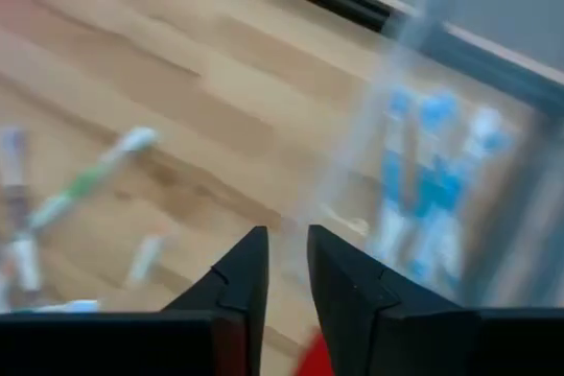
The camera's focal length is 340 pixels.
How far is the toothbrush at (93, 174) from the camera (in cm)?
34.7
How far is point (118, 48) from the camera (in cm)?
36.9
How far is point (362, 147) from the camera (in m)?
0.337
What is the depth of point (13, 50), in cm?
37.8
